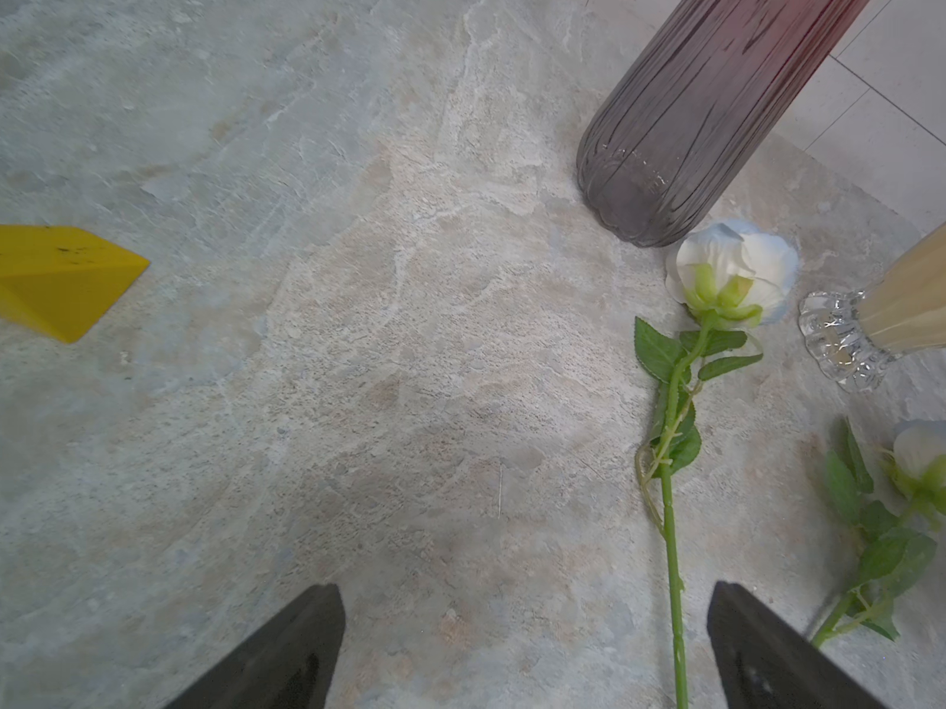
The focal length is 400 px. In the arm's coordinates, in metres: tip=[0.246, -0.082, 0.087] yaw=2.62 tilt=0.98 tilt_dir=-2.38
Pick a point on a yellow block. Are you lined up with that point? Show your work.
Yellow block: at (60, 296)
Spot straight below the gripper: (449, 588)
Gap right in the image ≈ -0.144 m
Gap up in the image ≈ 0.083 m
Image right, in the arm's axes = (cos(yaw), sin(yaw)) = (cos(2.62), sin(2.62)) = (-0.867, 0.498)
Image up, in the arm's axes = (-sin(yaw), cos(yaw)) = (-0.498, -0.867)
Move = gap right × image right + gap up × image up = -0.144 × (-0.867, 0.498) + 0.083 × (-0.498, -0.867) = (0.084, -0.144) m
New position = tip + move = (0.246, -0.082) + (0.084, -0.144) = (0.330, -0.226) m
Length of the move = √(0.084² + (-0.144)²) = 0.167 m
Lined up (within 0.02 m)? 0.167 ≥ 0.02, so no
